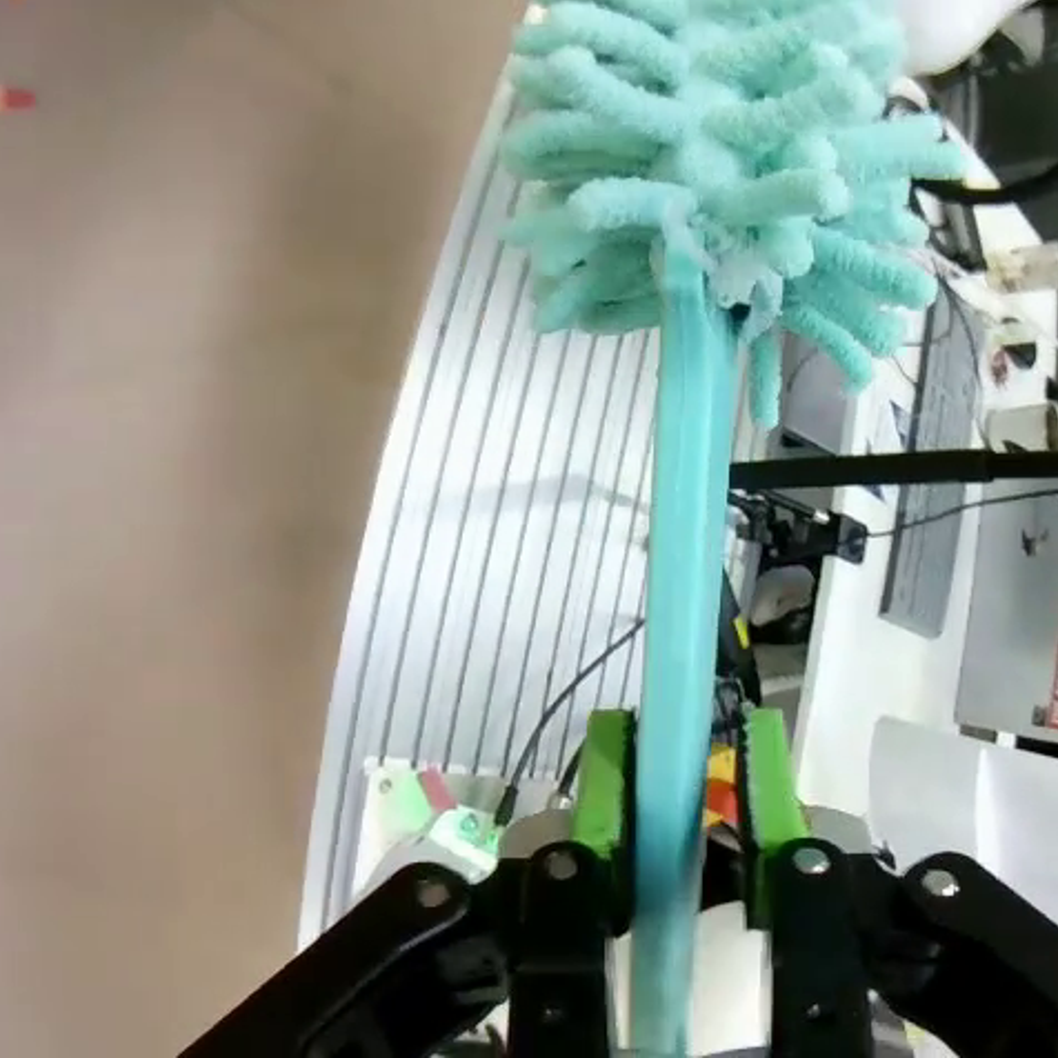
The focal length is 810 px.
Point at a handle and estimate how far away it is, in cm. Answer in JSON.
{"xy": [683, 661], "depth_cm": 11.6}
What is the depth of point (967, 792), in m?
0.62
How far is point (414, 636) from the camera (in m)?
0.63
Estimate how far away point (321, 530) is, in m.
0.44
